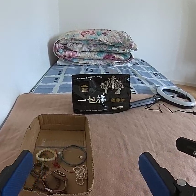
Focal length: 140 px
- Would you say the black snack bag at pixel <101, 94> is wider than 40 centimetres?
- no
